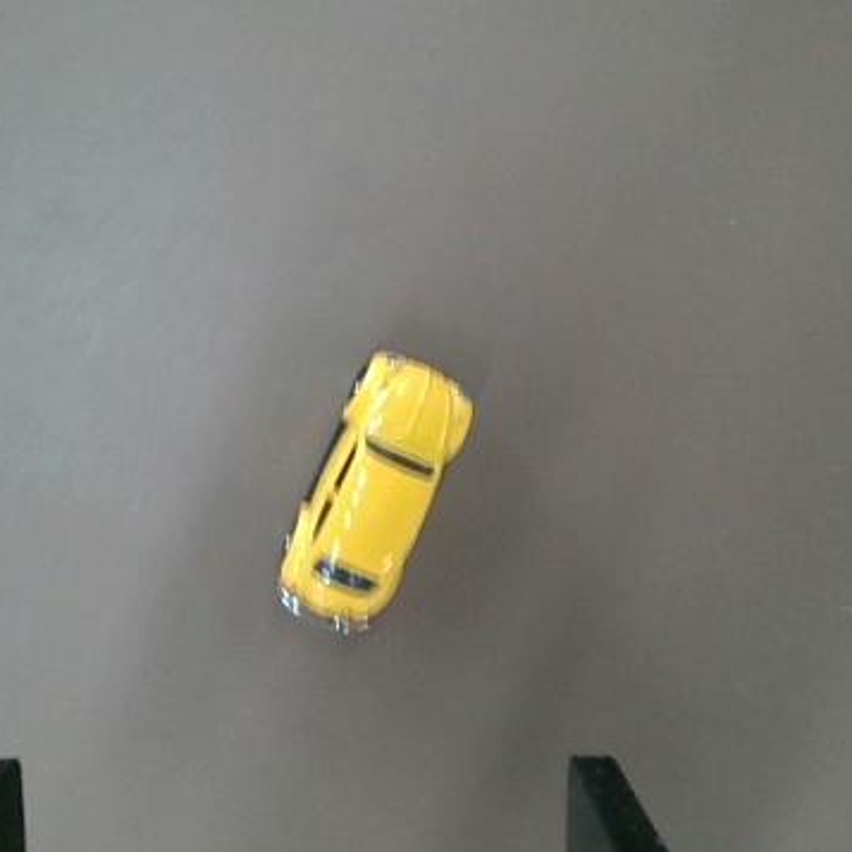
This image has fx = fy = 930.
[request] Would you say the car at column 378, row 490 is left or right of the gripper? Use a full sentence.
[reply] With the gripper as reference, the car at column 378, row 490 sits to the right.
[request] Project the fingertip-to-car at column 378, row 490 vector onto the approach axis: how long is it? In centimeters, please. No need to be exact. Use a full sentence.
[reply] Projected onto the approach axis, the distance from the fingertips to the car at column 378, row 490 comes to 19 centimetres.
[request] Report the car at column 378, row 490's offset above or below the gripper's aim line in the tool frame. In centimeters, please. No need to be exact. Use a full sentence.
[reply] Seen from the wrist camera, the car at column 378, row 490 sits off the gripper axis vertically, at 2 centimetres up.
